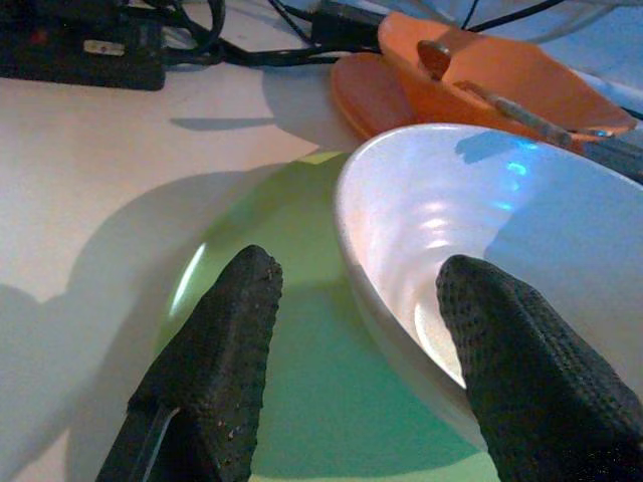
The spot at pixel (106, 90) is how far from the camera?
26.4 cm
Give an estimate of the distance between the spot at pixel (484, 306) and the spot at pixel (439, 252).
10.0 cm
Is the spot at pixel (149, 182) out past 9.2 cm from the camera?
Yep
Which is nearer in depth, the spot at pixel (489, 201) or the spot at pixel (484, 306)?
The spot at pixel (484, 306)
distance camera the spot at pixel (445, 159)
16.6 cm
